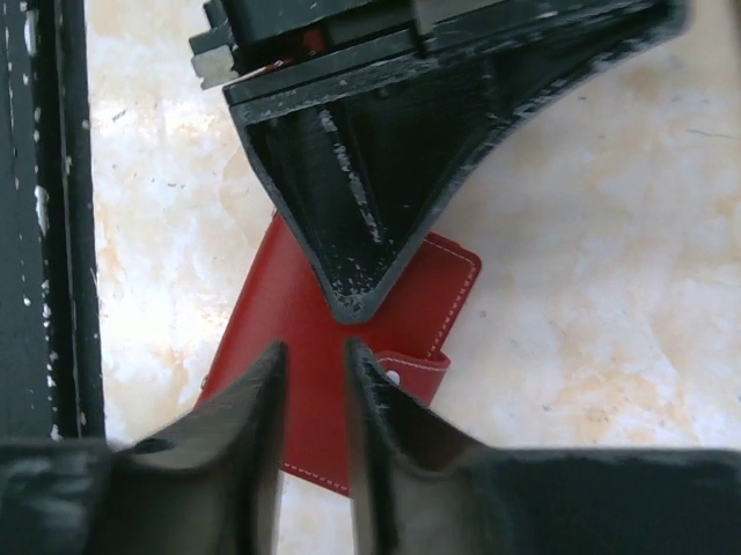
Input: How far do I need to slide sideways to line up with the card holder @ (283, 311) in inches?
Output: 0.5 in to the left.
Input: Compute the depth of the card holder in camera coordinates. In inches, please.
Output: Around 7.0 in.
